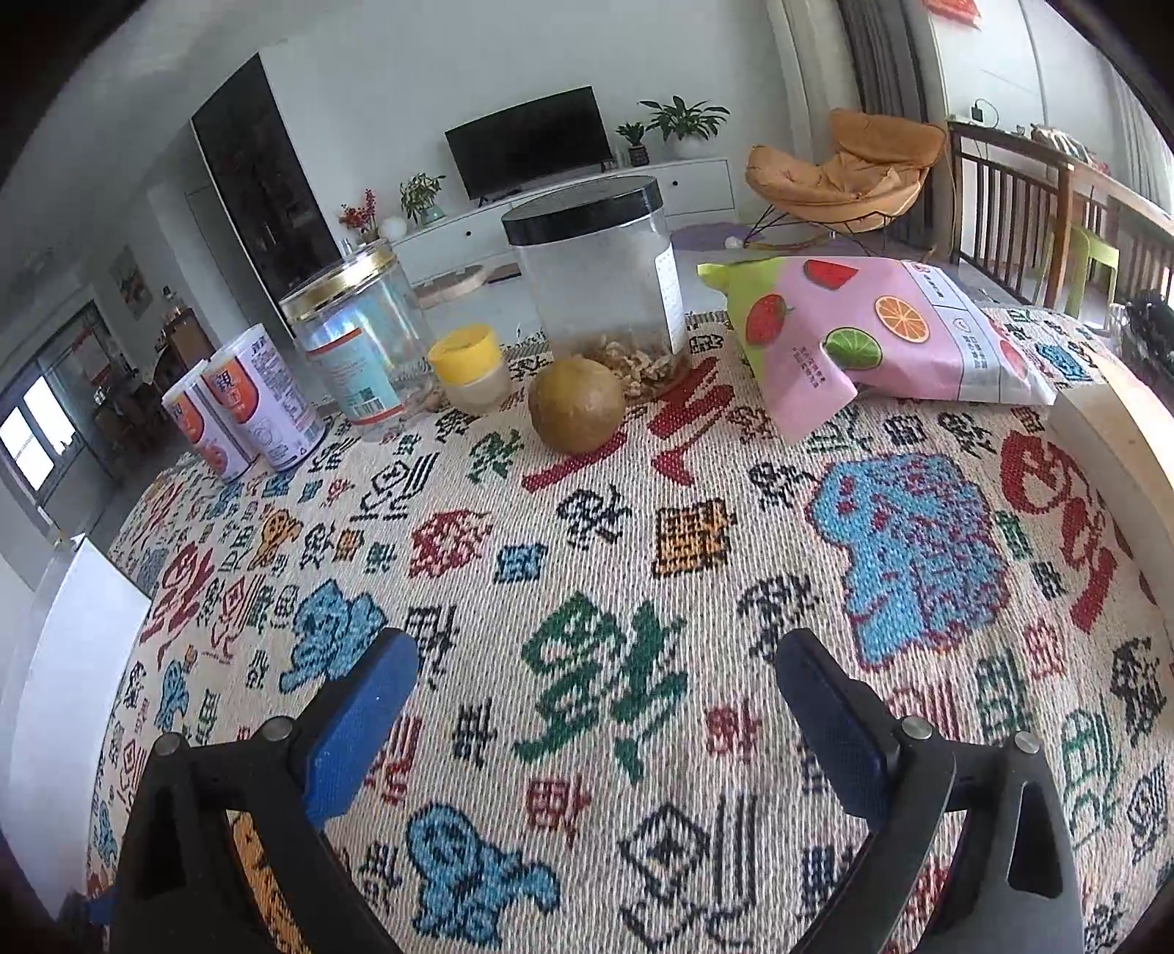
The round fruit at [577, 398] is how far from the camera?
(1) 42.8 centimeters
(2) 20.7 centimeters
(3) 183.7 centimeters
(4) 88.7 centimeters
Answer: 2
How wide is the round fruit at [577, 398] from the gripper's point of view?
(1) 2.8 centimeters
(2) 1.1 centimeters
(3) 1.7 centimeters
(4) 4.6 centimeters
Answer: 4
Find the real distance, not the image one, between the round fruit at [577, 398] and the pink snack bag at [825, 329].
(1) 12.2 centimeters
(2) 6.8 centimeters
Answer: 1
